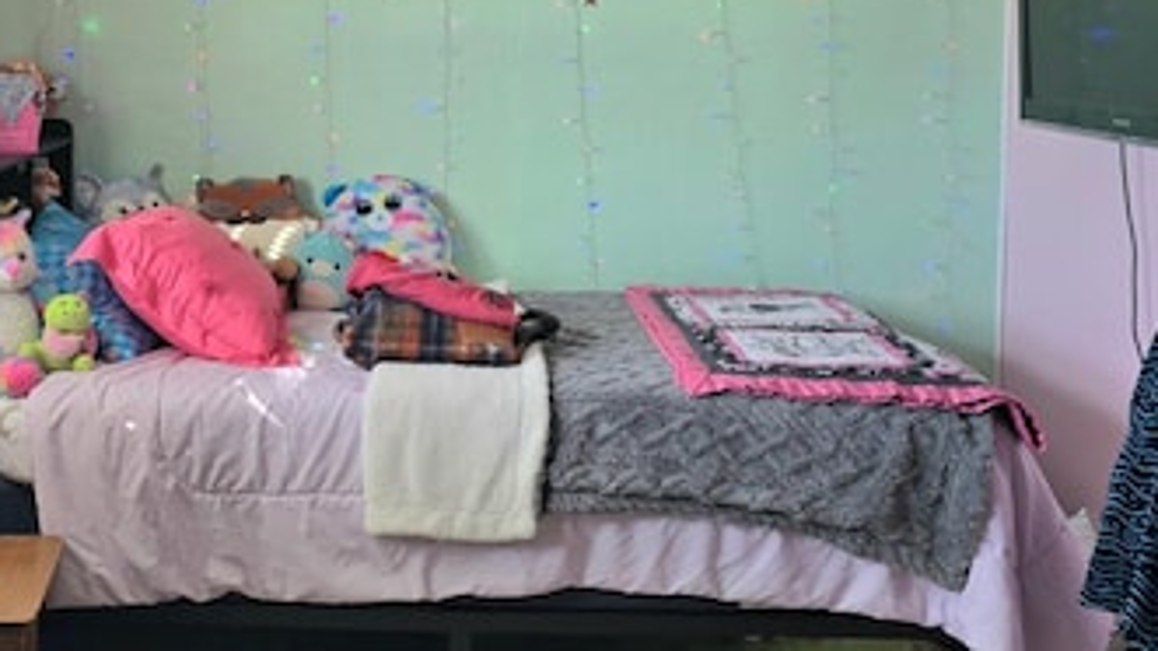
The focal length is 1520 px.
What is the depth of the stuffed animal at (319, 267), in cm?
392.4
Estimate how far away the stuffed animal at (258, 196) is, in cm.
427.0
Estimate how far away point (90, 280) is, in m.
3.299
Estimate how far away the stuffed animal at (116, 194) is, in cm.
421.5
